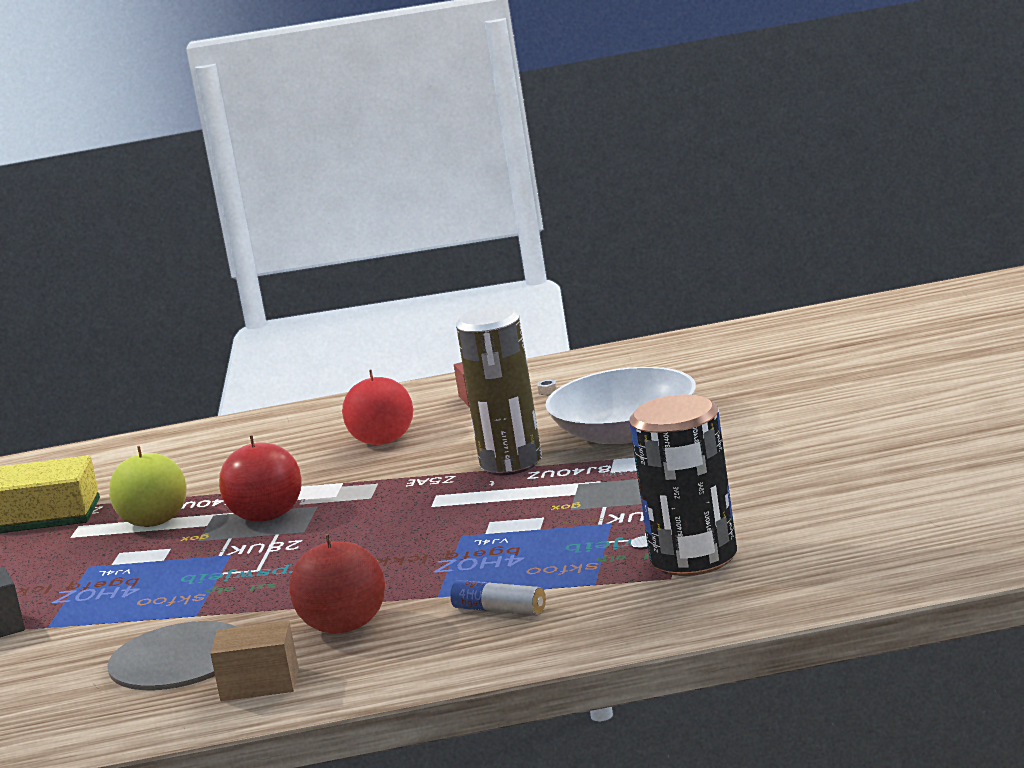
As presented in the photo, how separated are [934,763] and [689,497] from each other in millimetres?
1292

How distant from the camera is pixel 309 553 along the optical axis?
1987mm

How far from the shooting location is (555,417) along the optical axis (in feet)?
7.411

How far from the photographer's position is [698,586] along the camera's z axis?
1.980m

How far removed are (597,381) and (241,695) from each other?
0.546 meters

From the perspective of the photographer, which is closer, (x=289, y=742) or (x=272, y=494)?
(x=289, y=742)

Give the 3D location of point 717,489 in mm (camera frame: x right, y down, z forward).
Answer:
(151, 78, 1982)

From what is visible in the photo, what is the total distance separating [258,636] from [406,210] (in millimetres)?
1689

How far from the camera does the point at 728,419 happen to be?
228.4cm

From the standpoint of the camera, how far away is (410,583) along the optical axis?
2.064m

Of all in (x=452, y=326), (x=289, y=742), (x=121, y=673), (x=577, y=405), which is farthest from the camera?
(x=452, y=326)

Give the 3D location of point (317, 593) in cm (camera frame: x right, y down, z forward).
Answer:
(-14.2, 15.3, 196.4)

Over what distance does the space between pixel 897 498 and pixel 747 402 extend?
0.880 feet

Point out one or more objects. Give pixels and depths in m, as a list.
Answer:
- nut (547, 387): 2.404 m
- block (254, 661): 1.910 m

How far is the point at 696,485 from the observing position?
1.971 m

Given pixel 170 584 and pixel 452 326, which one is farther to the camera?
pixel 452 326

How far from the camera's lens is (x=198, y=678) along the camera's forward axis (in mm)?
1956

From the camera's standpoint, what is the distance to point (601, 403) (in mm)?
2332
